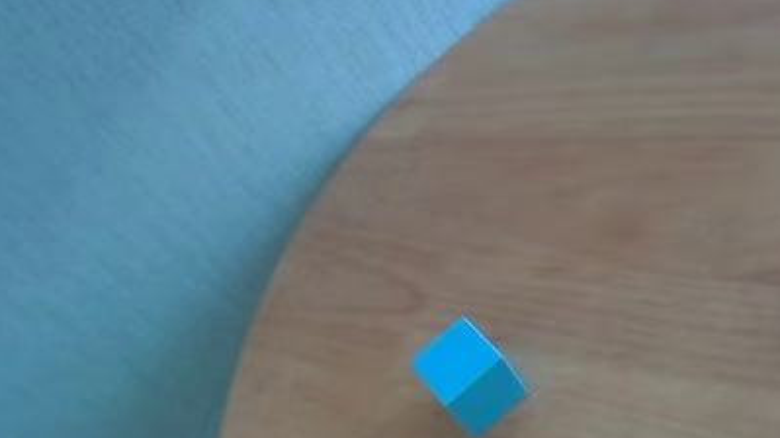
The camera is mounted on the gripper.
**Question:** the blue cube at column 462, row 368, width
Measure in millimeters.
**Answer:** Around 42 mm.

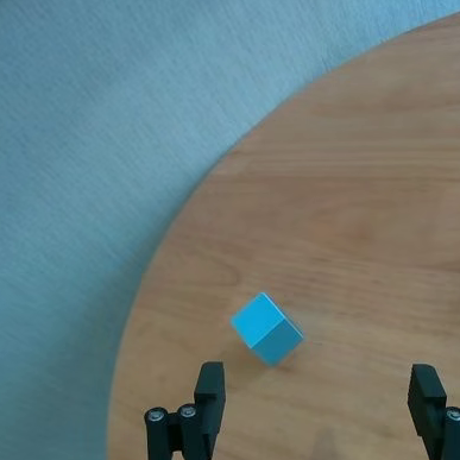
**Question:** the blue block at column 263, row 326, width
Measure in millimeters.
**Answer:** Around 41 mm.

